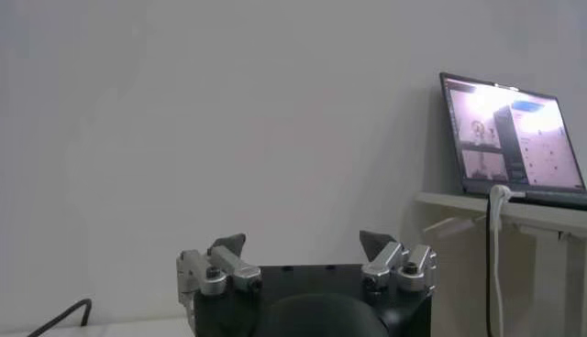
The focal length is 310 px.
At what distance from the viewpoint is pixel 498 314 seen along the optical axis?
0.419 meters

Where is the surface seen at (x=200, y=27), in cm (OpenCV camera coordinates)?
(-15.0, -22.6, 47.0)

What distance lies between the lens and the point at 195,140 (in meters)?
0.480

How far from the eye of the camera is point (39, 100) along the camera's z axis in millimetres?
403

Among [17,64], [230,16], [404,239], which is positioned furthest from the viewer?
[404,239]

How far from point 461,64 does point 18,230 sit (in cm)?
85.2

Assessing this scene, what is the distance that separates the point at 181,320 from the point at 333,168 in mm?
361

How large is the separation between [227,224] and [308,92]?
0.272 meters

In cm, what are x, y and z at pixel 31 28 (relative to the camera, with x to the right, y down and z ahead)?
(-34.5, -18.6, 39.4)

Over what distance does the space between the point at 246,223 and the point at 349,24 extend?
0.416 metres

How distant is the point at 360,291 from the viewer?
143 mm

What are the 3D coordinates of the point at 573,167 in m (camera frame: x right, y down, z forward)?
(0.633, -0.011, 0.689)

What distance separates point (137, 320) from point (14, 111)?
342 millimetres

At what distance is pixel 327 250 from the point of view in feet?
1.872

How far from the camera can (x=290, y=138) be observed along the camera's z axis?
53.7 centimetres

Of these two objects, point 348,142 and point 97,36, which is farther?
point 348,142

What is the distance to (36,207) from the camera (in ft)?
1.366

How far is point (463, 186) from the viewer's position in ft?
1.835

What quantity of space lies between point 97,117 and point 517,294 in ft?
2.554

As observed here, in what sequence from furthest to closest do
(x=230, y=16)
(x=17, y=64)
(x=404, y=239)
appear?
(x=404, y=239) → (x=230, y=16) → (x=17, y=64)

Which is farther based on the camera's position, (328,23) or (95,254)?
(328,23)

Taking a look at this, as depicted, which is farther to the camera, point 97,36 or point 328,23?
point 328,23

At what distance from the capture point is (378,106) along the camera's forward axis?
1.957ft
